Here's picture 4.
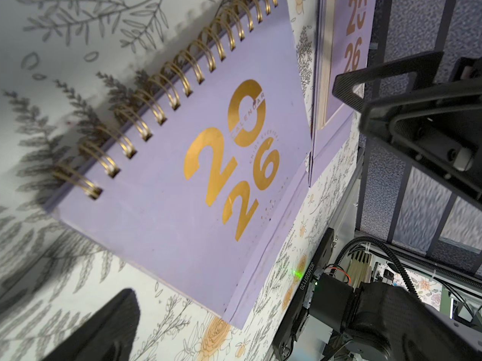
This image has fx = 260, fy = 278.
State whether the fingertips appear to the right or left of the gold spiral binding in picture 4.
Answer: right
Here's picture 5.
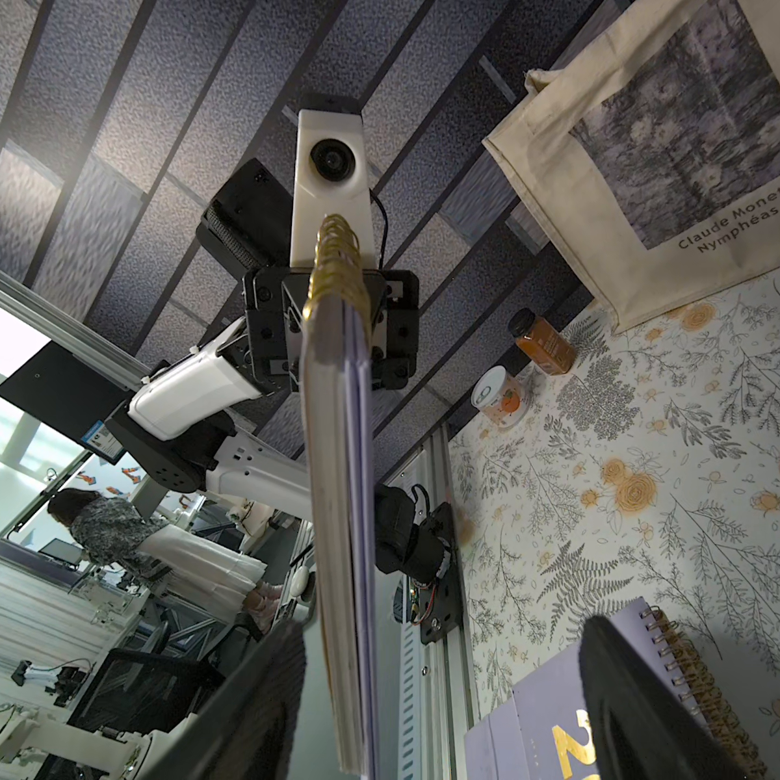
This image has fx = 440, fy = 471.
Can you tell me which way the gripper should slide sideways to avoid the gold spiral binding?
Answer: left
